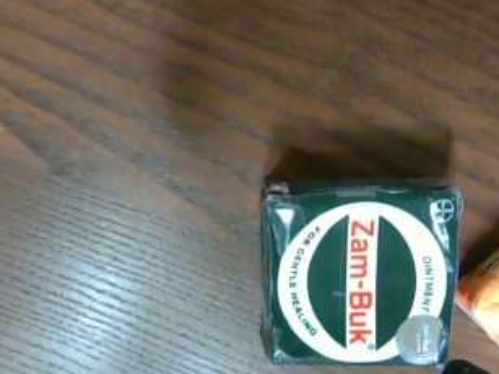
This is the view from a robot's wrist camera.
breadth of the green Zam-Buk box - 6.2 centimeters
